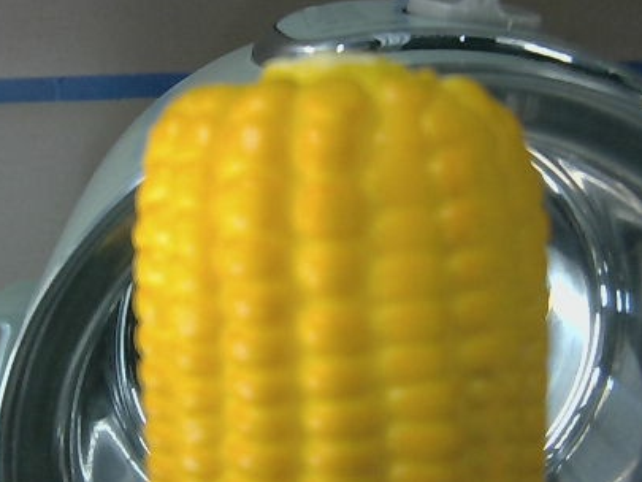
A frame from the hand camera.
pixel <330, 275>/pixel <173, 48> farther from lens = Pixel <173, 48>
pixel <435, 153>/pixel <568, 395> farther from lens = Pixel <568, 395>
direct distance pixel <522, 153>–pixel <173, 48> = 234 mm
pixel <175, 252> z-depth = 90 mm
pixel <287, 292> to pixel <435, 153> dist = 24 mm
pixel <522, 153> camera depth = 95 mm
